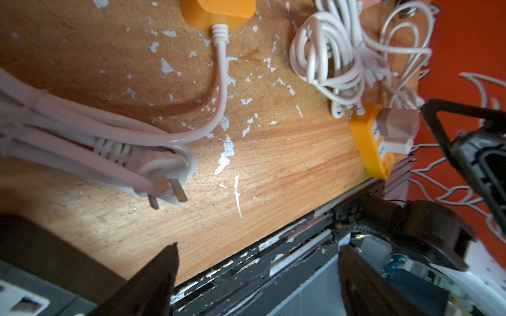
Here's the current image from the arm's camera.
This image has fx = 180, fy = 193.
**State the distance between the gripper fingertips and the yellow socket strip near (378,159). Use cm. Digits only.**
30.7

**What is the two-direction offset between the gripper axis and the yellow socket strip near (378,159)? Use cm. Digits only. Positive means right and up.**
[21.5, -6.2]

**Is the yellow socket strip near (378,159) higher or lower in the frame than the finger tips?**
higher

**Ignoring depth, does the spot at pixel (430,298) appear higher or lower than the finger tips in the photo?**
lower

